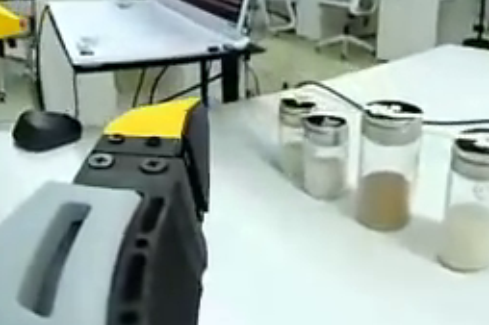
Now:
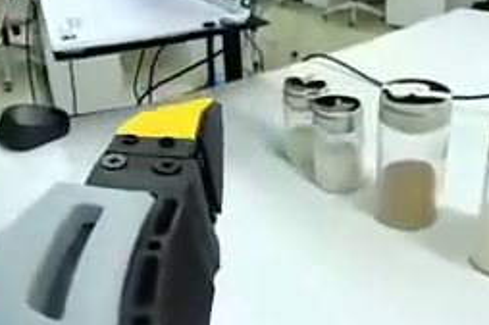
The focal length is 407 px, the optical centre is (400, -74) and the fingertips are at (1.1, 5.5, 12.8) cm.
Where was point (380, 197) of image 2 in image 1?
[360, 202]
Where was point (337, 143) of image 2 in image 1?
[325, 156]
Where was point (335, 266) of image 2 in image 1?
[320, 258]
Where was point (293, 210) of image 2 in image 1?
[285, 214]
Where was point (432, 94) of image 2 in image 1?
[405, 115]
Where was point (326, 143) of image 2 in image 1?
[315, 156]
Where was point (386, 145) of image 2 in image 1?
[366, 156]
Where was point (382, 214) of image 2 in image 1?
[362, 217]
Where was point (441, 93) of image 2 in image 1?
[413, 113]
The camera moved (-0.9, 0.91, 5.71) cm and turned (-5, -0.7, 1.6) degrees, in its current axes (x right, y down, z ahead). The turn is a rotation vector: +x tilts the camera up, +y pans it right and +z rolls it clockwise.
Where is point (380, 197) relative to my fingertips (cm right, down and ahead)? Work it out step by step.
Match in image 1: (360, 202)
Lens distortion: too large to triangulate
Depth ≈ 27.5 cm
Right of the camera ≈ -1.6 cm
Down from the camera ≈ 21.9 cm
Offset = (right, down, depth) - fingertips = (-1.6, 21.9, 27.5) - (1.1, 5.5, 12.8) = (-2.7, 16.4, 14.7) cm
Would closing now pinch that exact spot? no
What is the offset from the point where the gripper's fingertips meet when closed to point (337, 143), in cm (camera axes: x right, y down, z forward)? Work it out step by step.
Match in image 1: (325, 156)
Lens distortion: too large to triangulate
Depth ≈ 30.9 cm
Right of the camera ≈ -5.3 cm
Down from the camera ≈ 18.6 cm
Offset = (right, down, depth) - fingertips = (-5.3, 18.6, 30.9) - (1.1, 5.5, 12.8) = (-6.4, 13.1, 18.1) cm
Would closing now pinch that exact spot? no
